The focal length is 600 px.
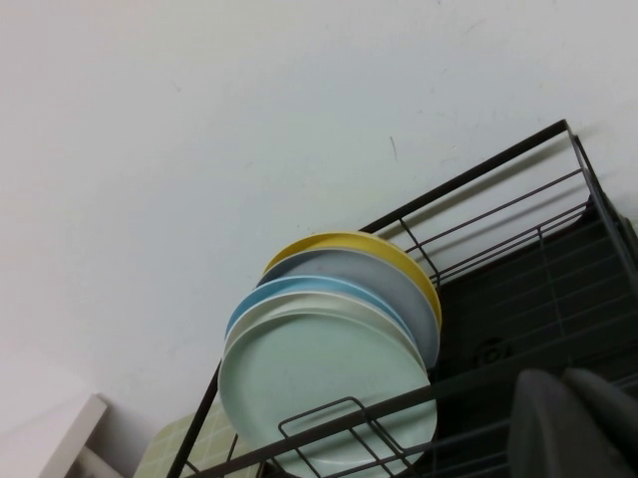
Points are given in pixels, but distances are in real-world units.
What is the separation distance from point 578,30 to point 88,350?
0.786 m

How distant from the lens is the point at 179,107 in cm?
67.7

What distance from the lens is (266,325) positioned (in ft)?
1.692

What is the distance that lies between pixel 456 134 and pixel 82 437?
73.4cm

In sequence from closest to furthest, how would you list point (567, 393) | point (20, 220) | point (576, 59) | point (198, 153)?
point (567, 393), point (576, 59), point (198, 153), point (20, 220)

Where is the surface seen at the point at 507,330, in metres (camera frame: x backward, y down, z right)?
(-0.575, 0.074, 0.181)

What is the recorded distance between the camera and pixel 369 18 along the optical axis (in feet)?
1.914

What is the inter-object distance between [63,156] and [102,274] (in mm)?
177

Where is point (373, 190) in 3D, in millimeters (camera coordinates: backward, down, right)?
(-681, -70, 64)

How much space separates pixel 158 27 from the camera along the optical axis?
63.2 cm

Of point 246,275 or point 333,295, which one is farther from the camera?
point 246,275

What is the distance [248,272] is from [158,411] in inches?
13.66

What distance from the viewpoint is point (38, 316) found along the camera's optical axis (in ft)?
3.010

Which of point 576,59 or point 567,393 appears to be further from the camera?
point 576,59

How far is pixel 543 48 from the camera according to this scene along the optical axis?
568 millimetres

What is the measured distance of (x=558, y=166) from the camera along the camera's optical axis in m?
0.621

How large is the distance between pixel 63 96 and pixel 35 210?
18.0 centimetres

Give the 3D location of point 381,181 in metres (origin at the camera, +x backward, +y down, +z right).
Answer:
(-0.673, -0.079, 0.072)

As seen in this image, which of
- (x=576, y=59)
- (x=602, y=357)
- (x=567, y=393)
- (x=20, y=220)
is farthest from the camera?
(x=20, y=220)

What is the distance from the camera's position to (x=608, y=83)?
0.571 m

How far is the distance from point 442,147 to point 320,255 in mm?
186

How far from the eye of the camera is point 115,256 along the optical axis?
32.29 inches

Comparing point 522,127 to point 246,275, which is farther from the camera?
point 246,275
